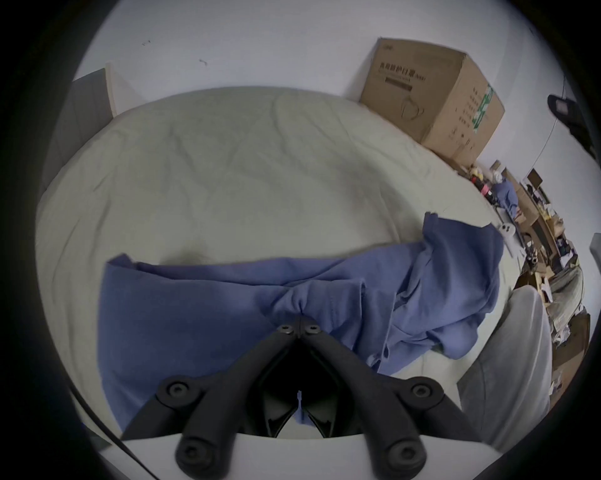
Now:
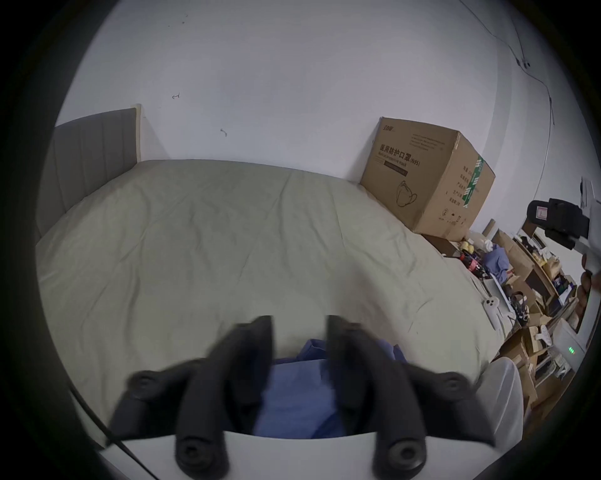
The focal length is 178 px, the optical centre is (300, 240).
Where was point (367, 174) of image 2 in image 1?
[367, 92]
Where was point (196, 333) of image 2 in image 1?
[170, 234]
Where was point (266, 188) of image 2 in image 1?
[256, 99]
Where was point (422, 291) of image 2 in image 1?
[442, 195]
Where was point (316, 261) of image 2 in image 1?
[322, 149]
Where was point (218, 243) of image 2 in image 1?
[202, 142]
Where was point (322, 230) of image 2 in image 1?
[324, 127]
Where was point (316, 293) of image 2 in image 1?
[326, 177]
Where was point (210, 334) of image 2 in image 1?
[188, 231]
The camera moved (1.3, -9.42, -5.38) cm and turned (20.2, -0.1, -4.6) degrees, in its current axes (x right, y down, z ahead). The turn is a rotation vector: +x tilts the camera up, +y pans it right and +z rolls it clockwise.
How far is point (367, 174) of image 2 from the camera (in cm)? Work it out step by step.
Match in image 1: (367, 92)
Lens distortion: too large to triangulate
Estimated depth: about 106.9 cm
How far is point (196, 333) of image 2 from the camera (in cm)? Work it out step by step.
Match in image 1: (170, 234)
Lens distortion: too large to triangulate
Estimated depth: about 19.6 cm
